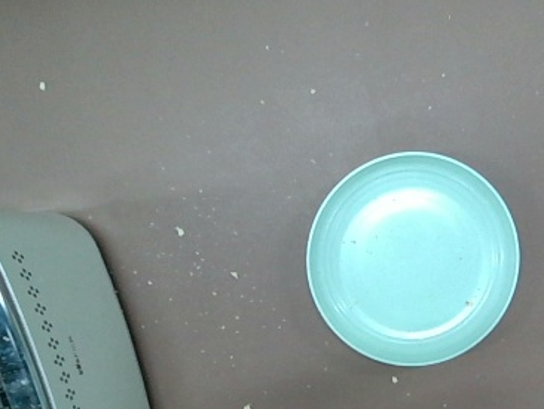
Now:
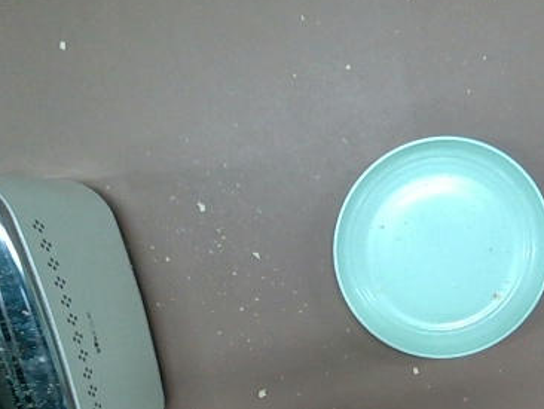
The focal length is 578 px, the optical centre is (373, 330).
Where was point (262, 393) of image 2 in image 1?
[246, 408]
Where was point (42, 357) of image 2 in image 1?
[23, 380]
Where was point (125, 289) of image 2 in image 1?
[109, 313]
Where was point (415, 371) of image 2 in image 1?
[394, 379]
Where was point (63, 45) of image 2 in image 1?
[42, 85]
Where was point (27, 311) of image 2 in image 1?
[8, 337]
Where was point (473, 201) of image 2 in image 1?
[440, 212]
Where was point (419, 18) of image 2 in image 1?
[378, 41]
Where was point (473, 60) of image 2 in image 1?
[432, 78]
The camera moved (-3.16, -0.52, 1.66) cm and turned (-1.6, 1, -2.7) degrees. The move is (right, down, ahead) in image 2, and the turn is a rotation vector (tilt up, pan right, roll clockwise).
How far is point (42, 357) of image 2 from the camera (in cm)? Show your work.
Same point in image 1: (23, 380)
Lens distortion: small
Corrected for the turn = (23, 380) rotated by (1.6, -1, 2.7) degrees = (8, 347)
Shift in x = 8 - 42 = -34 px
Pixels from centre = 8 - 373 = -365 px
Depth = (focal length · move right - pixels from centre · move ahead) / shift = (578 · (-3.16) - (-365) · 1.66) / (-34) = (-1826.48 - (-605.9)) / (-34) = -1220.58 / (-34) = 35.9 cm
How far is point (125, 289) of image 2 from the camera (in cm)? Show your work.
Same point in image 1: (109, 313)
Lens distortion: small
Corrected for the turn = (109, 313) rotated by (1.6, -1, 2.7) degrees = (98, 284)
Shift in x = 98 - 125 = -27 px
Pixels from centre = 98 - 373 = -275 px
Depth = (focal length · move right - pixels from centre · move ahead) / shift = (578 · (-3.16) - (-275) · 1.66) / (-27) = (-1826.48 - (-456.5)) / (-27) = -1369.98 / (-27) = 50.7 cm
